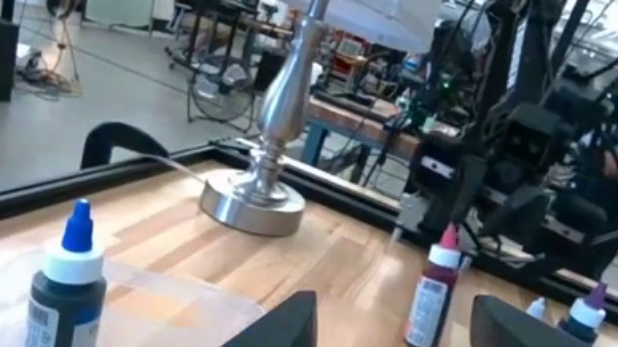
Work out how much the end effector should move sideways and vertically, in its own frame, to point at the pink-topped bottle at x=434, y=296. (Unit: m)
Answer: 0.058 m to the right and 0.159 m down.
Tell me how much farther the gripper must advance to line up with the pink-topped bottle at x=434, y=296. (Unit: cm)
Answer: Roughly 32.3 cm.
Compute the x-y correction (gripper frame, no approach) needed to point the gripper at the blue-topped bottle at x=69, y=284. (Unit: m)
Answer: 0.156 m to the left and 0.058 m down.
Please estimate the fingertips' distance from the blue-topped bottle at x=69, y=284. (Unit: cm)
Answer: Roughly 21.7 cm.
